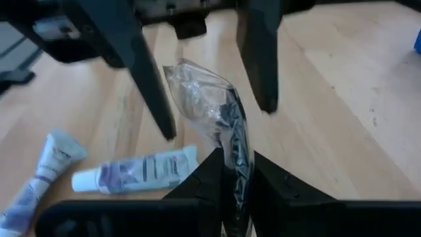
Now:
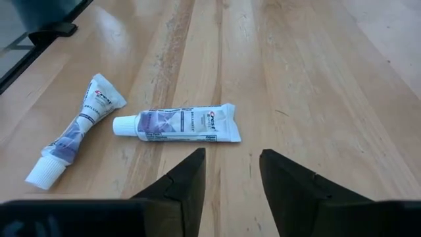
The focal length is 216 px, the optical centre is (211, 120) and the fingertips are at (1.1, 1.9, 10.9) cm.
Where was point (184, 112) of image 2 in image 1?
[146, 161]
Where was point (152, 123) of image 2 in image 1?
[113, 176]
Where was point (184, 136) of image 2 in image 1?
[147, 185]
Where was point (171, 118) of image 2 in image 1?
[133, 168]
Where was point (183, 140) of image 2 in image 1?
[146, 189]
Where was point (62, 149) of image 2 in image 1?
[13, 220]
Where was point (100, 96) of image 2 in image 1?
[58, 153]
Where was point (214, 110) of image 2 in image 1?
[176, 154]
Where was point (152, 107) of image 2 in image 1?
[115, 156]
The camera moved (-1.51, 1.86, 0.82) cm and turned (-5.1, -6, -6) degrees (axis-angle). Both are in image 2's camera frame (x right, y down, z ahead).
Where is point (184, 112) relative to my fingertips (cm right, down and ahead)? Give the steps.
Same point in image 1: (146, 161)
Lens distortion: small
Without the rotation = (146, 161) rotated by (5.1, 6, 6) degrees = (168, 135)
Shift in y = 135 - 112 = 23 px
Pixels from centre = 135 - 120 = 15 px
Depth = (focal length · move down - pixels from centre · move ahead) / shift = (216 · 1.86 - 15 · 0.82) / 23 = (401.76 - 12.3) / 23 = 389.46 / 23 = 16.9 cm
Right of the camera = (x - centre x) · depth / focal length = (184 - 211) · 16.9 / 216 = -2.1 cm
Down from the camera = (y - centre y) · depth / focal length = (112 - 120) · 16.9 / 216 = -0.6 cm
From the fingertips = (right, down, depth) - fingertips = (-2.1, -0.6, 16.9) - (1.1, 1.9, 10.9) = (-3.2, -2.5, 6.0) cm
Would the fingertips close on that exact spot? no
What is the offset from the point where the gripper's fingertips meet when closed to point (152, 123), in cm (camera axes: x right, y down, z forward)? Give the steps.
Same point in image 1: (113, 176)
Lens distortion: small
Without the rotation = (113, 176) rotated by (5.1, 6, 6) degrees = (136, 145)
Shift in y = 145 - 123 = 22 px
Pixels from centre = 145 - 120 = 25 px
Depth = (focal length · move down - pixels from centre · move ahead) / shift = (216 · 1.86 - 25 · 0.82) / 22 = (401.76 - 20.5) / 22 = 381.26 / 22 = 17.3 cm
Right of the camera = (x - centre x) · depth / focal length = (152 - 211) · 17.3 / 216 = -4.7 cm
Down from the camera = (y - centre y) · depth / focal length = (123 - 120) · 17.3 / 216 = 0.2 cm
From the fingertips = (right, down, depth) - fingertips = (-4.7, 0.2, 17.3) - (1.1, 1.9, 10.9) = (-5.8, -1.7, 6.4) cm
Would the fingertips close on that exact spot? no
